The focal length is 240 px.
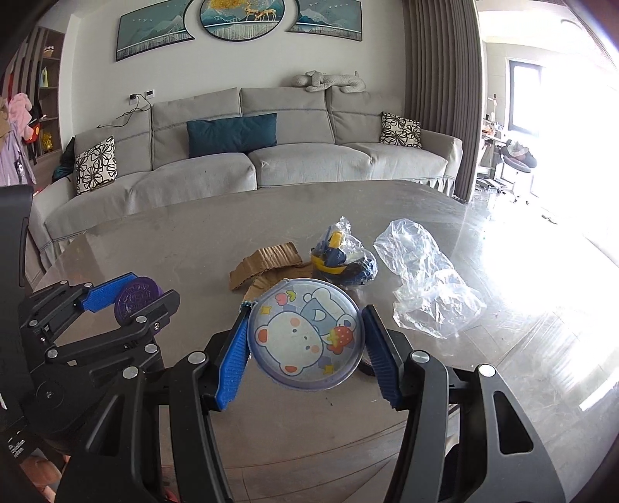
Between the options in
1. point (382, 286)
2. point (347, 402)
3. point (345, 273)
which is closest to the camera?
point (347, 402)

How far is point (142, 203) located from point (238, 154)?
2.239ft

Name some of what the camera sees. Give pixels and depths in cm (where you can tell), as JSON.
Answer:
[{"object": "round cartoon-bear case", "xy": [305, 336], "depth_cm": 9.9}, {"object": "cap", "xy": [135, 298], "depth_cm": 13.8}, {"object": "crumpled clear plastic bag", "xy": [425, 277]}, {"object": "teal cushion", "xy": [231, 133], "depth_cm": 140.6}, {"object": "grey sofa", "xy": [270, 163], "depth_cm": 122.3}]

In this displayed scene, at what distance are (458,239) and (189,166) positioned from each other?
1323 mm

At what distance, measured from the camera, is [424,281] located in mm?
281

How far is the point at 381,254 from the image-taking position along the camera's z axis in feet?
1.091

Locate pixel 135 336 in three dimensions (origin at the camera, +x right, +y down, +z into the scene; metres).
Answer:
(-0.090, 0.043, 0.095)

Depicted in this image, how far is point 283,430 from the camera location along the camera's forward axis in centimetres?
16.7

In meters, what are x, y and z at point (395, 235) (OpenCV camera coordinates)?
(0.127, -0.029, 0.331)

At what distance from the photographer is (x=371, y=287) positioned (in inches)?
12.85

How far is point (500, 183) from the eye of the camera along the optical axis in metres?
2.471

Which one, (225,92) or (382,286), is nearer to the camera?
(382,286)

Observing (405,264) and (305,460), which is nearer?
(305,460)

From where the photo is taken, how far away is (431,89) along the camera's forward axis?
1.701 m

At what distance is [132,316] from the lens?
10.8 centimetres

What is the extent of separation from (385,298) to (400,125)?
2.010 m

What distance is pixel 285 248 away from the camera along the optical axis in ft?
1.174

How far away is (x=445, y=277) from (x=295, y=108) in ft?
6.050
